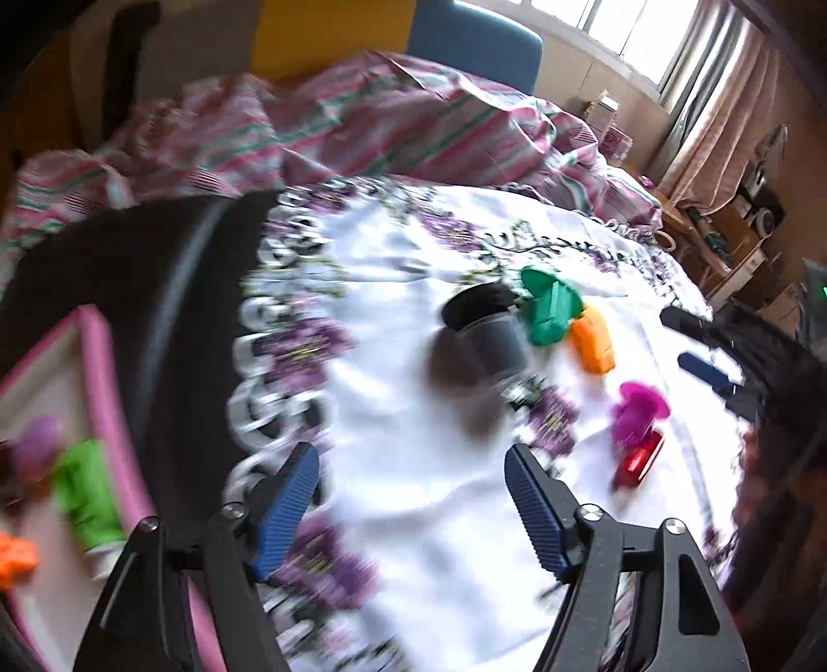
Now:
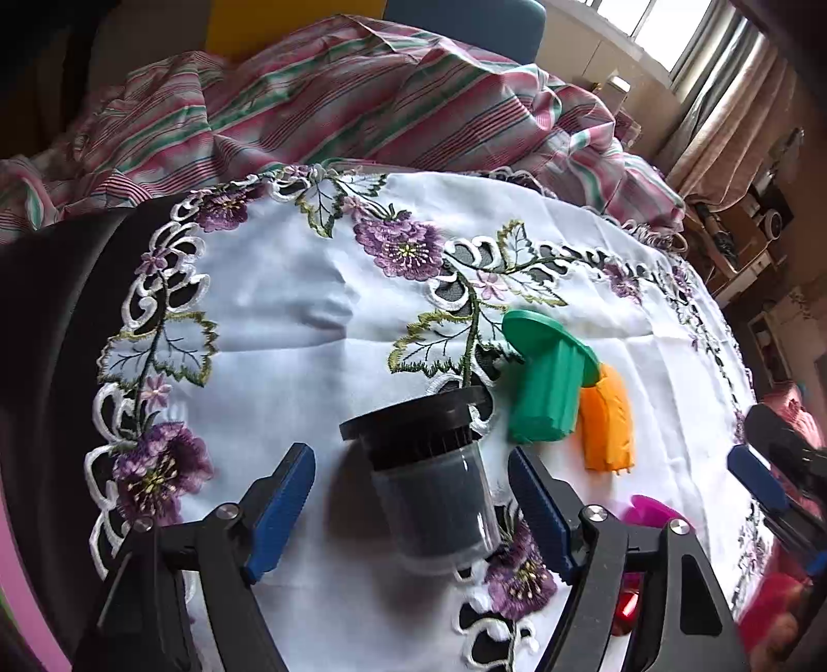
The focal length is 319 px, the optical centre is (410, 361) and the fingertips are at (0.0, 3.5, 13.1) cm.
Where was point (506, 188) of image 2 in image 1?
[515, 198]
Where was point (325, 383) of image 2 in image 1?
[420, 300]
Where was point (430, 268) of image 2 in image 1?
[472, 246]
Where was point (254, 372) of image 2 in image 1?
[373, 293]
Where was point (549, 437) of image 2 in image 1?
[554, 339]
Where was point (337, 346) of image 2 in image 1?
[423, 281]
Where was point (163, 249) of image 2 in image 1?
[281, 221]
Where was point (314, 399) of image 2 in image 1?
[415, 308]
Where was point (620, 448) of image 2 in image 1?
[603, 352]
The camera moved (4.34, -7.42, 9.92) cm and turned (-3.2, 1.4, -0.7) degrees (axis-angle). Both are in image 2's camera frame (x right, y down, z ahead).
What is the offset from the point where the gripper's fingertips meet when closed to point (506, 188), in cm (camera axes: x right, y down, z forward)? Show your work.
In image 1: (515, 198)
Lens distortion: too large to triangulate
Depth by eye ≈ 26.5 cm
Right of the camera ≈ 9.3 cm
Down from the camera ≈ -16.8 cm
From the fingertips = (right, down, depth) - fingertips = (9.3, -16.8, 26.5) - (0.0, 3.5, 13.1) = (9.3, -20.3, 13.4) cm
Would closing now pinch that exact spot? no
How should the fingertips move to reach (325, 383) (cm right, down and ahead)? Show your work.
In image 1: (420, 300)
Lens distortion: small
With the camera's turn undone = (420, 300) rotated by (3.2, -1.4, 0.7) degrees = (413, 281)
Shift in y = 281 - 383 = -102 px
Pixels from centre = 281 - 361 = -80 px
Depth = (focal length × move down - pixels from centre × move ahead) / shift = (319 × (-7.42) - (-80) × 9.92) / (-102) = (-2366.98 - (-793.6)) / (-102) = -1573.38 / (-102) = 15.4 cm
Right of the camera ≈ -4.3 cm
Down from the camera ≈ 1.1 cm
From the fingertips = (right, down, depth) - fingertips = (-4.3, 1.1, 15.4) - (0.0, 3.5, 13.1) = (-4.3, -2.4, 2.3) cm
Would closing now pinch that exact spot? no
